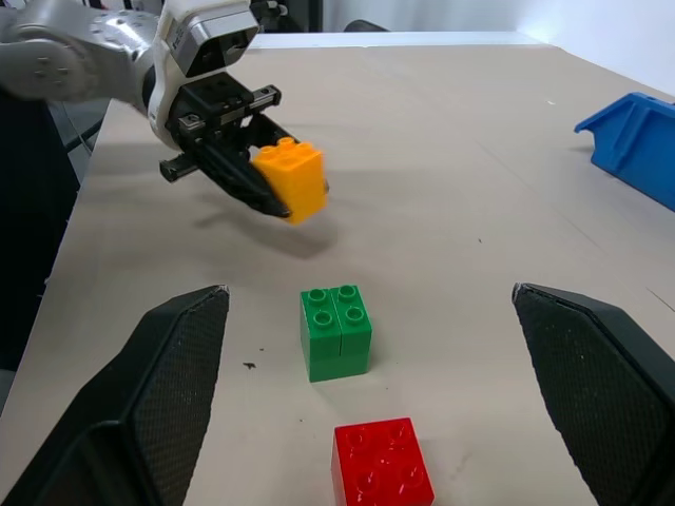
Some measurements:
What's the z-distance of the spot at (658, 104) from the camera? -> 0.358 m.
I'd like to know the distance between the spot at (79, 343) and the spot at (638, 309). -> 0.337 m.
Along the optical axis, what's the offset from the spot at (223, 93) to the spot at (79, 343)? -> -0.035 m.
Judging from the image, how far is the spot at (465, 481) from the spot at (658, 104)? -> 0.367 m.
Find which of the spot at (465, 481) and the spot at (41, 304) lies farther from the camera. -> The spot at (41, 304).
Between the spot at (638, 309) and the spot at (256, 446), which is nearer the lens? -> The spot at (256, 446).
